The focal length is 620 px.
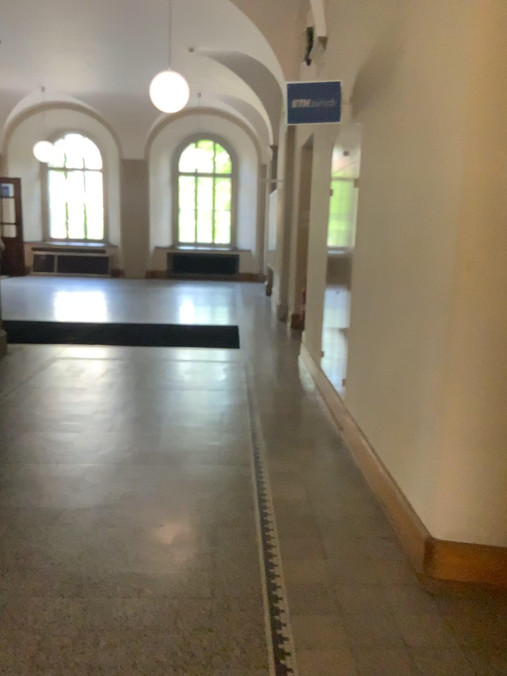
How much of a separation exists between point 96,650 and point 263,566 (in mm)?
818

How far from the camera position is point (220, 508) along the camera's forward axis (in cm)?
325

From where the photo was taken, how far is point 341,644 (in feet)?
7.25

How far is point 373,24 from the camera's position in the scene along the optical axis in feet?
12.7

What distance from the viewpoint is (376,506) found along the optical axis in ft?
10.9

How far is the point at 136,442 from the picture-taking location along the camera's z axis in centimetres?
418

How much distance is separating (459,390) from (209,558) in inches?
51.6

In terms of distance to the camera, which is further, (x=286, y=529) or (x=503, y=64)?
(x=286, y=529)

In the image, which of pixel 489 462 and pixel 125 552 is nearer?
pixel 489 462

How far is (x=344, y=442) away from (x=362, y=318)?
863 millimetres

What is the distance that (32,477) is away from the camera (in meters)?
3.56

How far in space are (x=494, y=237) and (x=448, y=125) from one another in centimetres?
49

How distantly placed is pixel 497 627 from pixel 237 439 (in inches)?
89.0

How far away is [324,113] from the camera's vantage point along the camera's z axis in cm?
470

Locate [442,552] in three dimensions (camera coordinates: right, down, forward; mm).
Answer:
(779, 882, 2550)

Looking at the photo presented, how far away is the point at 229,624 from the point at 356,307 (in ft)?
8.23

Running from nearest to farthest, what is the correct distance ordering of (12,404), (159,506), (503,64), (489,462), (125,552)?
1. (503,64)
2. (489,462)
3. (125,552)
4. (159,506)
5. (12,404)

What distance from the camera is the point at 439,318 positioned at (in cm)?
248

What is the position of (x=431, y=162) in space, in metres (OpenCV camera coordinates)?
(0.76, -0.75, 2.65)

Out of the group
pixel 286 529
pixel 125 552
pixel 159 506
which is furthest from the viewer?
pixel 159 506

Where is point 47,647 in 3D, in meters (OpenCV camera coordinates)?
(-0.72, 1.08, 2.16)

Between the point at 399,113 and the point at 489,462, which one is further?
the point at 399,113

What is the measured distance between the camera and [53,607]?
7.78 ft
